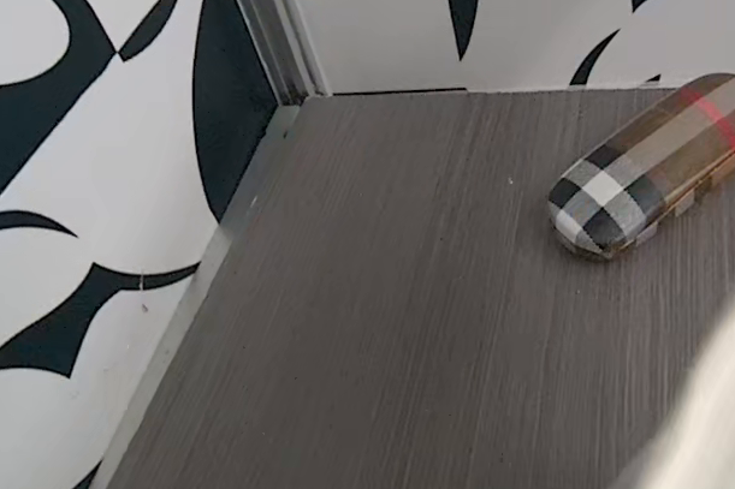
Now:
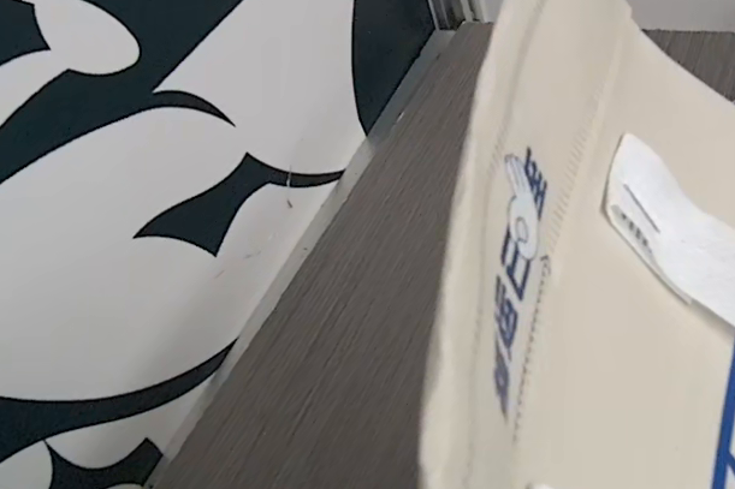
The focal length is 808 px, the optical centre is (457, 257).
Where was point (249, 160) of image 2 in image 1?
[96, 270]
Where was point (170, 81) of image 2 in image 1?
[0, 201]
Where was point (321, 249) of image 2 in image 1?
[185, 351]
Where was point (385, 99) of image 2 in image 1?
[233, 184]
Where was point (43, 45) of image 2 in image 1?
out of view
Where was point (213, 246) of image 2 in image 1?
[66, 368]
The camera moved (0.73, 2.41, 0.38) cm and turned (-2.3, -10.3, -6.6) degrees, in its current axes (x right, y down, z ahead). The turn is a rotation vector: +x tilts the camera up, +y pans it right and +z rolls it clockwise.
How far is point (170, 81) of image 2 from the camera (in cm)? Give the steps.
Match in image 1: (0, 201)
Lens distortion: small, but non-square pixels can throw off triangulation
Depth ≈ 43.4 cm
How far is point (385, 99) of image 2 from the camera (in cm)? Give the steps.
Match in image 1: (233, 184)
Lens distortion: small, but non-square pixels can throw off triangulation
Depth ≈ 62.0 cm
